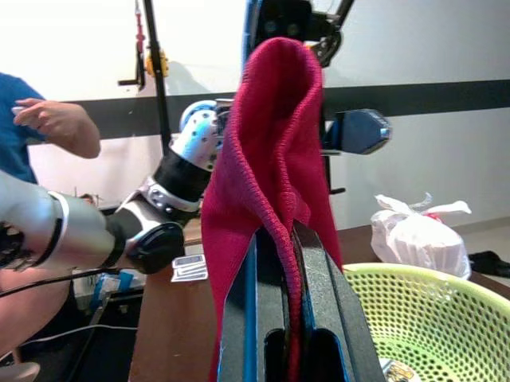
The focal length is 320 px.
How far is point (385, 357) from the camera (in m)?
0.47
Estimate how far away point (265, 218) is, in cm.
8.0
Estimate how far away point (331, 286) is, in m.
0.07
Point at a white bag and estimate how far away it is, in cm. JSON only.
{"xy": [418, 239], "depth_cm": 62.0}
